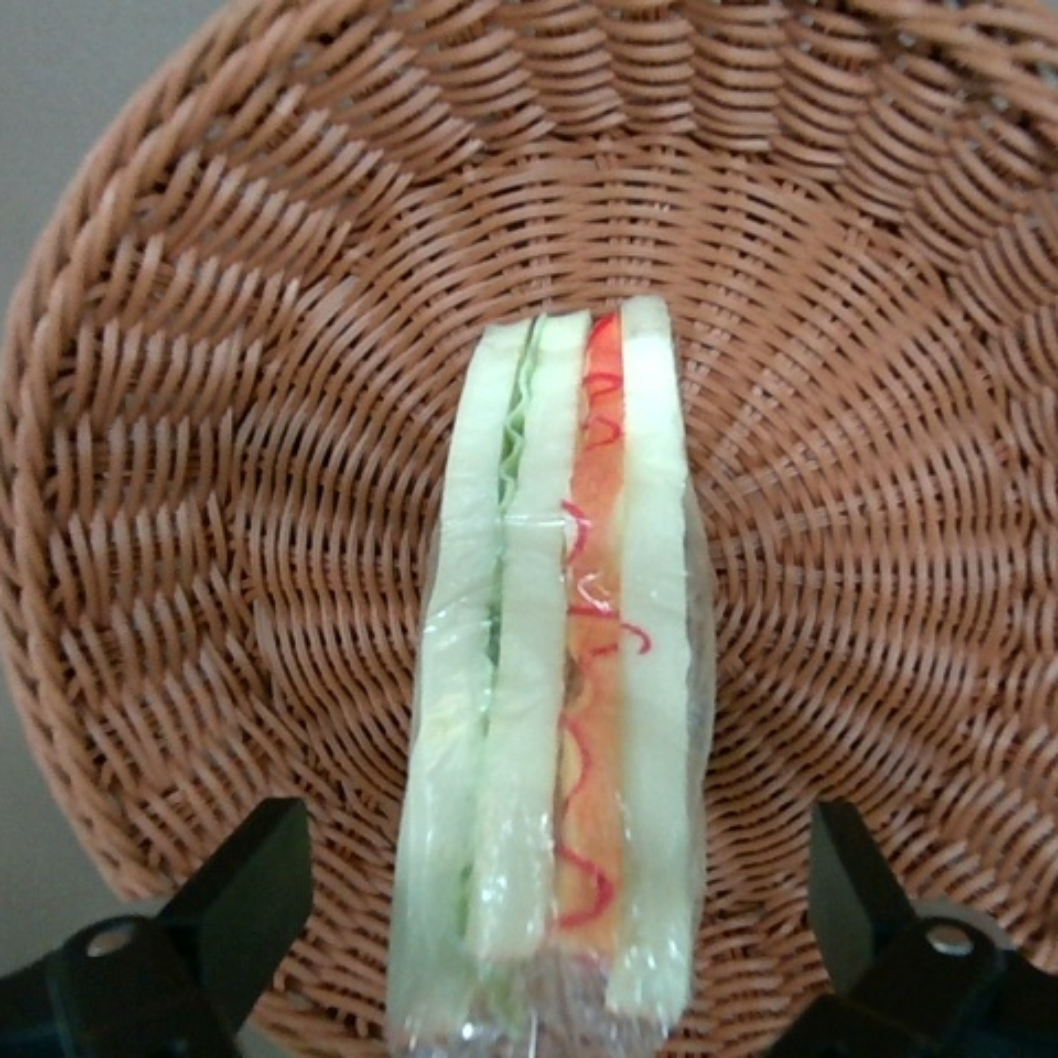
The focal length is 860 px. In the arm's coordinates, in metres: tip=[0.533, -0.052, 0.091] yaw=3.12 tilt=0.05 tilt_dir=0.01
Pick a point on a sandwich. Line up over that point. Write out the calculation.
Sandwich: at (569, 664)
Going straight down, the gripper lands at: (566, 814)
Offset right in the picture ≈ 0.002 m
Offset up in the picture ≈ 0.032 m
Picture right, in the arm's axes = (cos(yaw), sin(yaw)) = (cos(3.12), sin(3.12)) = (-1.000, 0.022)
Picture up, in the arm's axes = (-sin(yaw), cos(yaw)) = (-0.022, -1.000)
Move = offset right × picture right + offset up × picture up = 0.002 × (-1.000, 0.022) + 0.032 × (-0.022, -1.000) = (-0.003, -0.032) m
New position = tip + move = (0.533, -0.052) + (-0.003, -0.032) = (0.530, -0.084) m
Distance to move = √((-0.003)² + (-0.032)²) = 0.032 m
Lined up to begin with (within 0.02 m)? 0.032 ≥ 0.02, so no
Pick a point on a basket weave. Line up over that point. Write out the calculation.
Basket weave: at (977, 508)
Going straight down, the gripper lands at: (566, 814)
Offset right in the picture ≈ 0.100 m
Offset up in the picture ≈ 0.049 m
Picture right, in the arm's axes = (cos(yaw), sin(yaw)) = (cos(3.12), sin(3.12)) = (-1.000, 0.022)
Picture up, in the arm's axes = (-sin(yaw), cos(yaw)) = (-0.022, -1.000)
Move = offset right × picture right + offset up × picture up = 0.100 × (-1.000, 0.022) + 0.049 × (-0.022, -1.000) = (-0.101, -0.047) m
New position = tip + move = (0.533, -0.052) + (-0.101, -0.047) = (0.432, -0.099) m
Distance to move = √((-0.101)² + (-0.047)²) = 0.111 m
Lined up to begin with (within 0.02 m)? 0.111 ≥ 0.02, so no
